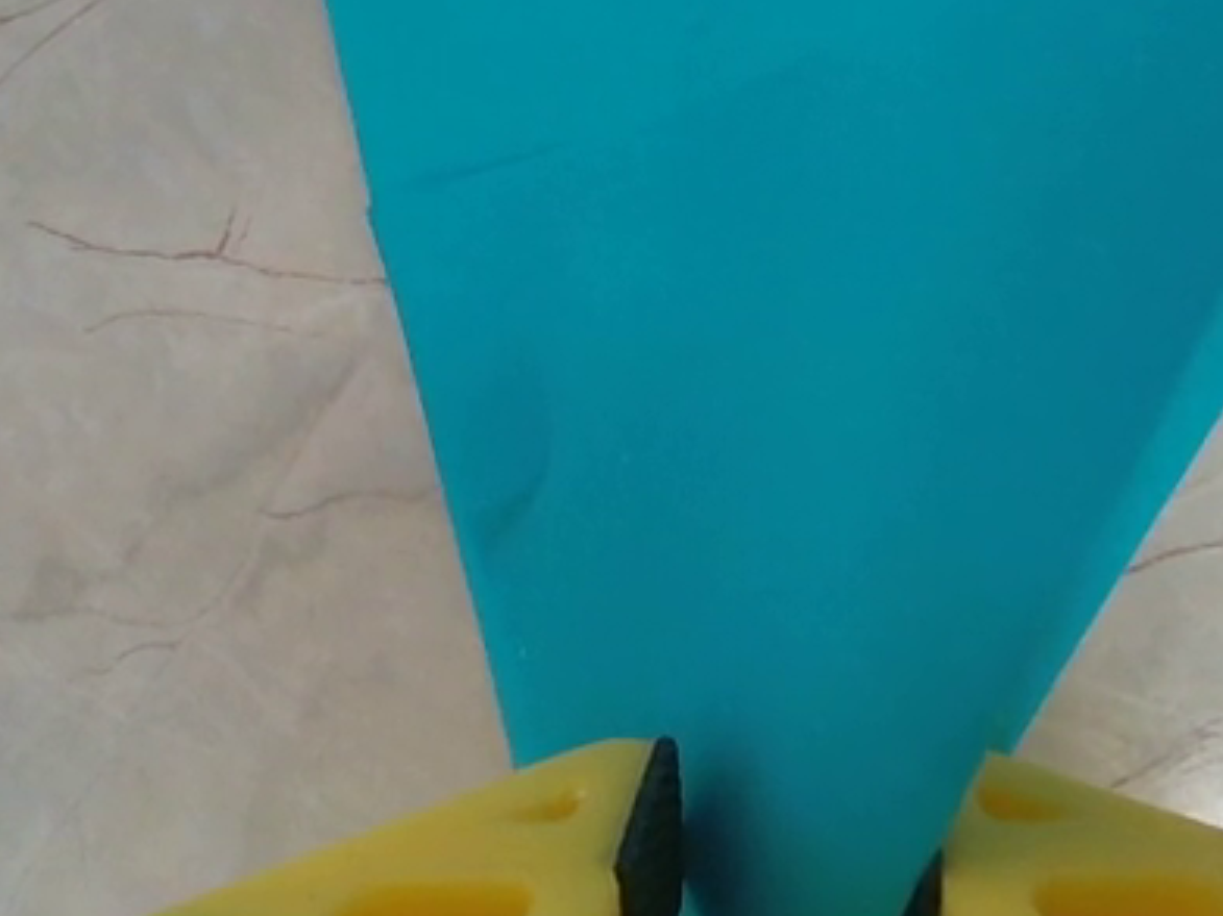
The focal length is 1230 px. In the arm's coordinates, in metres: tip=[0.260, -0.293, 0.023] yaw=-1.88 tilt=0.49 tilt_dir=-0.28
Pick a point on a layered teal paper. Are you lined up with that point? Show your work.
Layered teal paper: at (893, 10)
Going straight down, the gripper lands at: (777, 806)
Gap right in the image ≈ 0.009 m
Gap up in the image ≈ 0.061 m
Image right, in the arm's axes = (cos(yaw), sin(yaw)) = (cos(-1.88), sin(-1.88)) = (-0.304, -0.953)
Image up, in the arm's axes = (-sin(yaw), cos(yaw)) = (0.953, -0.304)
Move = gap right × image right + gap up × image up = 0.009 × (-0.304, -0.953) + 0.061 × (0.953, -0.304) = (0.055, -0.027) m
Goal = tip + move = (0.260, -0.293) + (0.055, -0.027) = (0.315, -0.320) m
Length of the move = √(0.055² + (-0.027)²) = 0.061 m
Lined up (within 0.02 m)? 0.061 ≥ 0.02, so no
